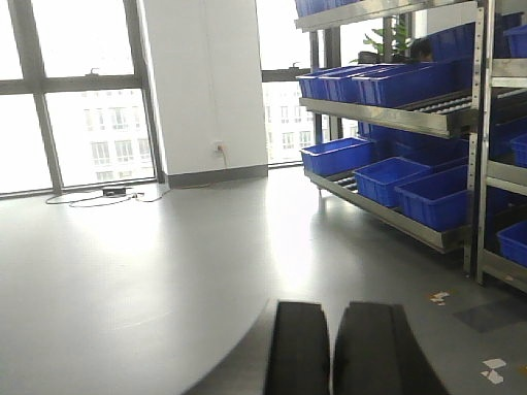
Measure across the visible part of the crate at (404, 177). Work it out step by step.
Real size ≈ 43.0 cm
Edges: (359, 193), (431, 169)
Apparent size = √((431 − 359)² + (193 − 169)²) = 76 px
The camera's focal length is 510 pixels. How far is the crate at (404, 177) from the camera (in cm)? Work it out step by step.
Distance from the camera = focal length × real size / apparent size = 510 × 43.0 / 76 = 288.6 cm
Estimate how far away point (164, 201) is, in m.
3.814
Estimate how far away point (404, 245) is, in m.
2.741
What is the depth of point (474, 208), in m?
2.211
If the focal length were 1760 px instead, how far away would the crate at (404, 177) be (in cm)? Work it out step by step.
Distance from the camera = focal length × real size / apparent size = 1760 × 43.0 / 76 = 995.8 cm
